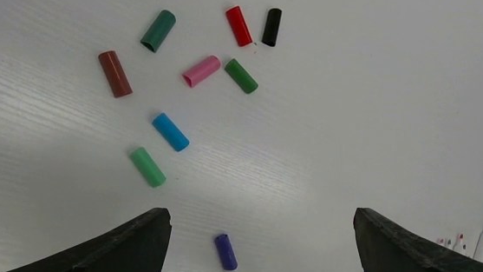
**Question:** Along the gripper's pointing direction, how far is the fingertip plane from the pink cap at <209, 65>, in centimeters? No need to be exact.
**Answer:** For the fingertips to be even with the pink cap at <209, 65>, the arm must advance 16 cm.

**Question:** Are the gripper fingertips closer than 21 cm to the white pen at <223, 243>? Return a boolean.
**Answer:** true

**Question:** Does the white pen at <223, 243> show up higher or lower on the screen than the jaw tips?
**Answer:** In the image, the white pen at <223, 243> appears lower than the jaw tips.

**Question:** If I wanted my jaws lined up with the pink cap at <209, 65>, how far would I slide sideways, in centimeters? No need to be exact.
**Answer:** The arm's lateral step to align the jaws with the pink cap at <209, 65> is 5 cm to the left.

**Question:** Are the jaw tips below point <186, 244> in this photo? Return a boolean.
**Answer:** False.

